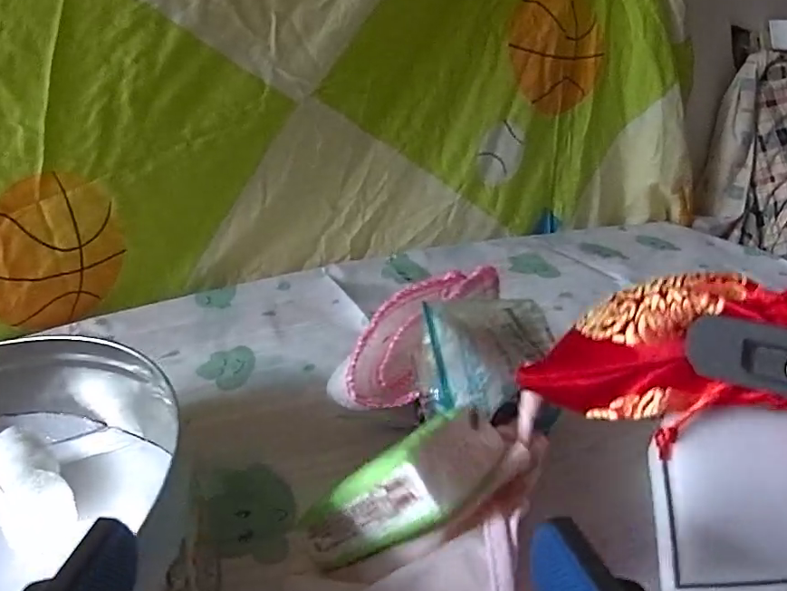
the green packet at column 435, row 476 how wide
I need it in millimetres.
28 mm
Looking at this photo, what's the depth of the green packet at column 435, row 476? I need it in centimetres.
16 cm
